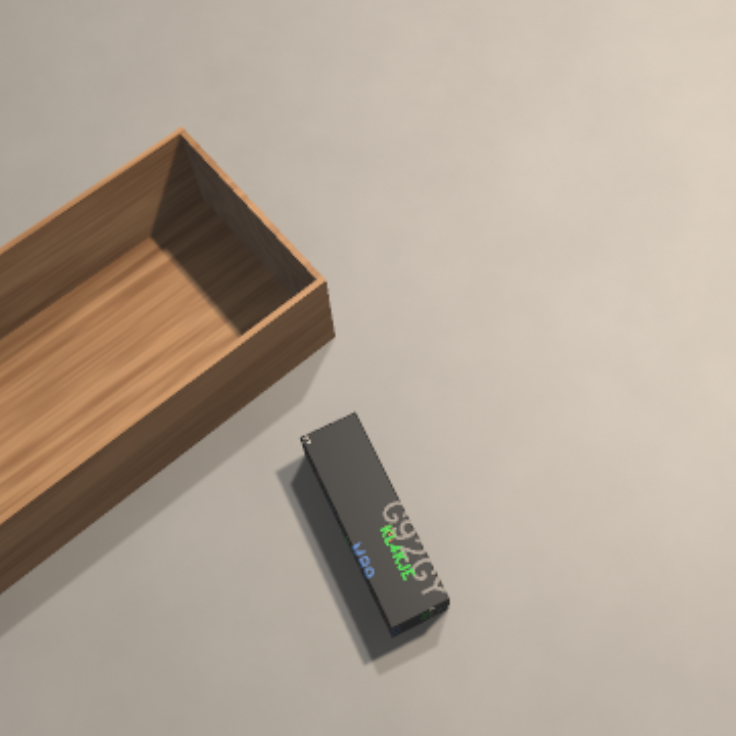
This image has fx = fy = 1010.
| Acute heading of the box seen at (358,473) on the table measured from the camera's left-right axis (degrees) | 65° |
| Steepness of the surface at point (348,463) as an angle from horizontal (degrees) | 0° |
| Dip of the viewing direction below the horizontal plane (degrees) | 67° |
